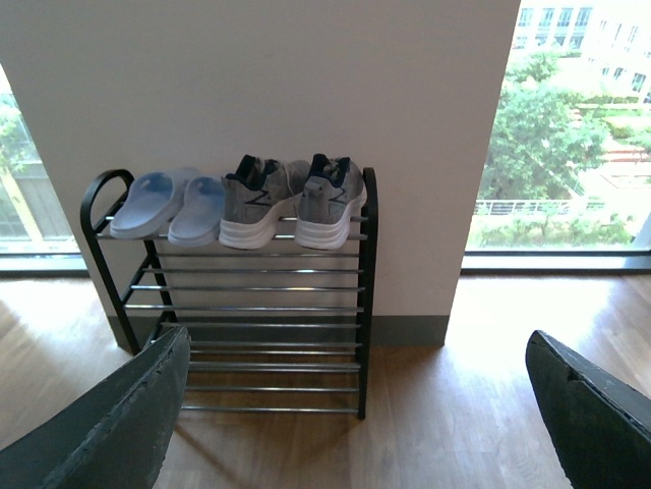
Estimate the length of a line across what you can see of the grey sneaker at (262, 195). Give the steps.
True size ~ 14.3 cm
Endpoints: (257, 247), (266, 160)
Size in the image = sqrt((266 - 257)**2 + (247 - 160)**2) = 87 px
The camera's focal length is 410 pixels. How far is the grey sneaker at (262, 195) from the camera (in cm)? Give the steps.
Depth = focal length * true size / size in the image = 410 * 14.3 / 87 = 67.4 cm
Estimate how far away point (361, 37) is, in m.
0.618
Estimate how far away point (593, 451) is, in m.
0.078
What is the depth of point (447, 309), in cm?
102.7
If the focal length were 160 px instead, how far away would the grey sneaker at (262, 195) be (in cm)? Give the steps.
Depth = focal length * true size / size in the image = 160 * 14.3 / 87 = 26.3 cm
